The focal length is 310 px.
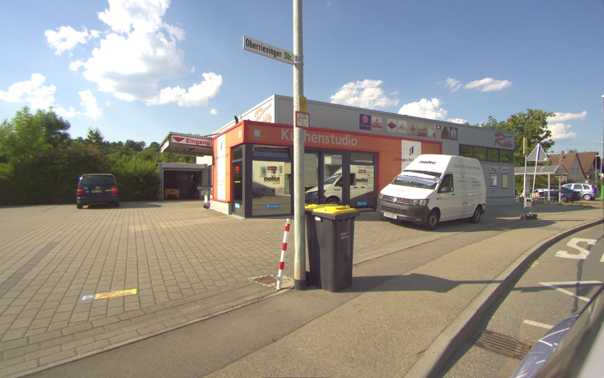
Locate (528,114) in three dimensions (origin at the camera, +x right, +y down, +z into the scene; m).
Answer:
(33.51, -9.91, 45.39)

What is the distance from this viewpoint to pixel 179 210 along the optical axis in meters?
13.2

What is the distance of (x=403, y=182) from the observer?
10.4m

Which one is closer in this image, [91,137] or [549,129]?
[91,137]

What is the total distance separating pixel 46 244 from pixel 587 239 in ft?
44.6

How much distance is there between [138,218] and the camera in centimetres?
1063

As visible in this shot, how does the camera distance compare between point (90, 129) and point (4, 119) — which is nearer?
point (4, 119)

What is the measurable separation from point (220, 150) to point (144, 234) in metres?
6.33

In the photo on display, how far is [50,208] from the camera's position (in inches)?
590

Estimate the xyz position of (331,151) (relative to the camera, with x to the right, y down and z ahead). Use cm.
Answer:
(129, -125, 1202)

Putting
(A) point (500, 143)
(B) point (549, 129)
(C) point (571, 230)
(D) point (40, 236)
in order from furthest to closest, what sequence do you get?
(B) point (549, 129) > (A) point (500, 143) > (C) point (571, 230) > (D) point (40, 236)

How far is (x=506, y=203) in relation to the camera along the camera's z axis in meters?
20.0

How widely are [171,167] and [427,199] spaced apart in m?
18.0

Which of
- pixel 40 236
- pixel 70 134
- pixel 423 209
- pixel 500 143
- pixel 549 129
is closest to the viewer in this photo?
pixel 40 236

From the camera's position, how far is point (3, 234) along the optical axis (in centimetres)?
761

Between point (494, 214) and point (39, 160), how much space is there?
24.1 metres

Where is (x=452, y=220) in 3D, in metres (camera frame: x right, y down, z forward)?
(5.83, 1.27, 11.75)

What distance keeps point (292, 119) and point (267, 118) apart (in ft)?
3.63

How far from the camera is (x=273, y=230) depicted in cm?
835

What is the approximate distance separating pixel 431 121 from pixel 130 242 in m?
15.4

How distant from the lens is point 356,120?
14380 millimetres

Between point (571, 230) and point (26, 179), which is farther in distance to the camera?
point (26, 179)

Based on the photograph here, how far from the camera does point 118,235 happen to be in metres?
7.33
